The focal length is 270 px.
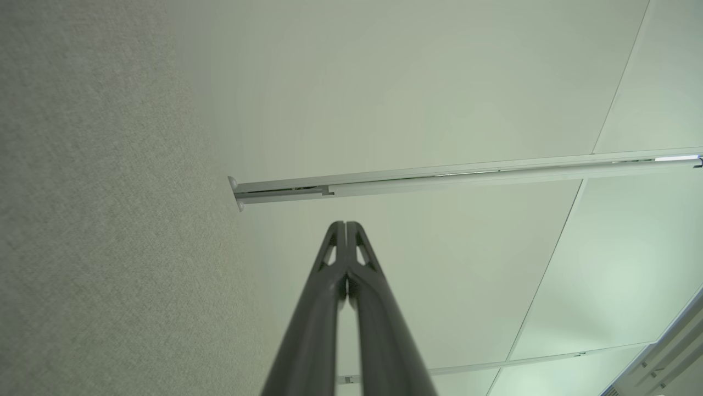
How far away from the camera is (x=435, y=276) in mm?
971

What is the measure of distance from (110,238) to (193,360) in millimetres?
140

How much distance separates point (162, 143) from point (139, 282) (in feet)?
0.41

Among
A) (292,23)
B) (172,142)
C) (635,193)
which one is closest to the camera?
(172,142)

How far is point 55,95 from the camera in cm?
14.5

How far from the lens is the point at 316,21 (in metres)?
0.57

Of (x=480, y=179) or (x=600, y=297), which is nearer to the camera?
(x=480, y=179)

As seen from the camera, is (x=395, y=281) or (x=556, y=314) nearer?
(x=395, y=281)

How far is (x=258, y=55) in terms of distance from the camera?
59.4cm

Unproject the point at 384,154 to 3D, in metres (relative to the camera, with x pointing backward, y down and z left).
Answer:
(-0.732, -0.147, -0.090)

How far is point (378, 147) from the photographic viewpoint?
0.72m

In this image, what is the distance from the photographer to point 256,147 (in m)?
0.70

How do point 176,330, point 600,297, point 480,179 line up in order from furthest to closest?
point 600,297
point 480,179
point 176,330

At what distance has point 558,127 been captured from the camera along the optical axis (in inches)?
28.58

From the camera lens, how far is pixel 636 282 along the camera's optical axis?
107.3cm

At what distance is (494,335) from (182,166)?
1.35 m

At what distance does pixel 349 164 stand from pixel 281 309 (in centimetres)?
62.7

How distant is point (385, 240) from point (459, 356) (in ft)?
2.61

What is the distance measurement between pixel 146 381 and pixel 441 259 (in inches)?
34.52

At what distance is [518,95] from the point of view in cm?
67.5

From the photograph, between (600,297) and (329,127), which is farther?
(600,297)

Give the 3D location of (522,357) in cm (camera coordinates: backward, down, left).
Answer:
(-127.9, 72.8, -83.3)

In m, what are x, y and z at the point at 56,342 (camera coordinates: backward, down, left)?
(-0.131, 0.070, 0.153)
